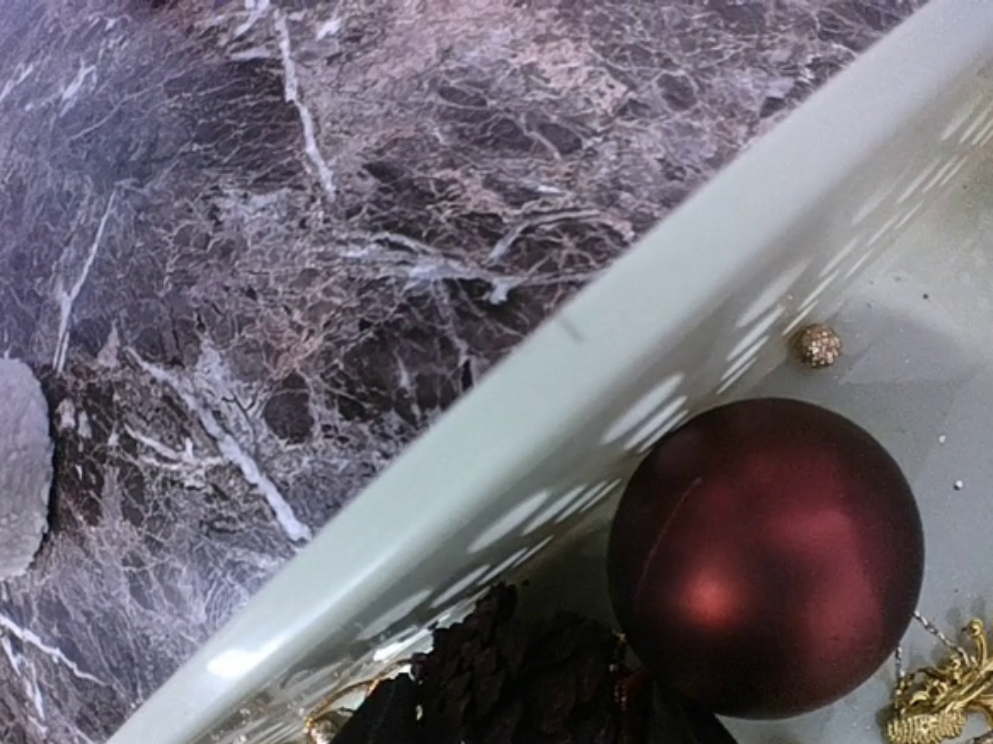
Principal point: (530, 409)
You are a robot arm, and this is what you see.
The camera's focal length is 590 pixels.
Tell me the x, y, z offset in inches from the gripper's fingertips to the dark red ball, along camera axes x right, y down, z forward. (1.1, -1.4, -1.0)
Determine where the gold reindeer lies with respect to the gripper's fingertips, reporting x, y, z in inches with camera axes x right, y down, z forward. (3.4, 0.3, -0.1)
